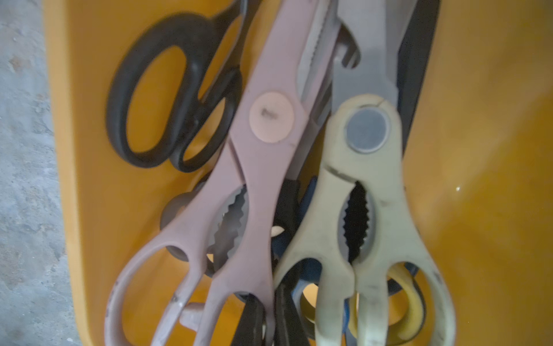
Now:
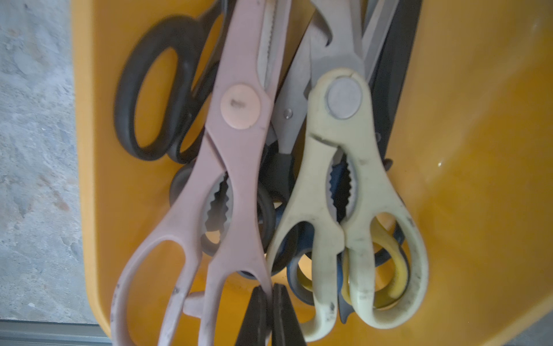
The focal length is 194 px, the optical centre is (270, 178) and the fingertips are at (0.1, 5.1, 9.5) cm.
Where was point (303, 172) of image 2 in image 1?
[313, 206]
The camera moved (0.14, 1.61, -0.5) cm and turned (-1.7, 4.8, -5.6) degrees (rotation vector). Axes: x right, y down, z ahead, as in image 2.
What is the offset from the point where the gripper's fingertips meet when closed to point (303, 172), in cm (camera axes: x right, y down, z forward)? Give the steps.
Same point in image 1: (313, 206)
Lens distortion: small
Without the rotation = (313, 206) rotated by (1.7, -4.8, 5.6) degrees = (294, 203)
Disparity in y = 203 - 172 = 31 px
Pixels from centre = 203 - 178 = 25 px
Depth = (focal length * move down - pixels from centre * move ahead) / disparity = (194 * 1.61 - 25 * (-0.5)) / 31 = (312.34 - (-12.5)) / 31 = 324.84 / 31 = 10.5 cm
Right of the camera = (x - centre x) * depth / focal length = (303 - 270) * 10.5 / 194 = 1.8 cm
Down from the camera = (y - centre y) * depth / focal length = (172 - 178) * 10.5 / 194 = -0.3 cm
Offset = (right, down, depth) - fingertips = (1.8, -0.3, 10.5) - (0.1, 5.1, 9.5) = (1.7, -5.4, 1.0) cm
Would the fingertips close on that exact spot? no
